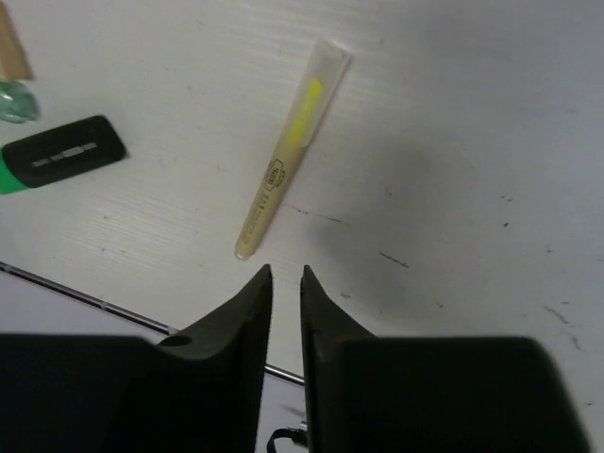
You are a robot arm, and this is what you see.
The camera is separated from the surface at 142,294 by 27.8 cm.
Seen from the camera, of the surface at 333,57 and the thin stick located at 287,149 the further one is the thin stick located at 287,149.
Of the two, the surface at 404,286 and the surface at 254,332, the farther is the surface at 404,286.
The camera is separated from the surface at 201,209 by 20.2 cm.
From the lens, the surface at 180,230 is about 21.8 cm away.
